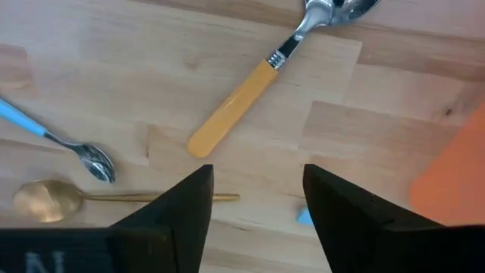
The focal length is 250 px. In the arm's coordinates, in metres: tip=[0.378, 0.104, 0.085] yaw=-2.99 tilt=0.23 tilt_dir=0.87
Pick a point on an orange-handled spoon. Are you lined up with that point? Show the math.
Orange-handled spoon: at (250, 99)
Where the gripper would land: (275, 105)
Offset right in the image ≈ -0.017 m
Offset up in the image ≈ 0.007 m
Image right, in the arm's axes = (cos(yaw), sin(yaw)) = (cos(-2.99), sin(-2.99)) = (-0.989, -0.151)
Image up, in the arm's axes = (-sin(yaw), cos(yaw)) = (0.151, -0.989)
Move = offset right · image right + offset up · image up = -0.017 · (-0.989, -0.151) + 0.007 · (0.151, -0.989) = (0.018, -0.004) m
New position = tip + move = (0.378, 0.104) + (0.018, -0.004) = (0.396, 0.100) m
Length of the move = √(0.018² + (-0.004)²) = 0.018 m
Lined up (within 0.02 m)? 0.018 < 0.02, so yes
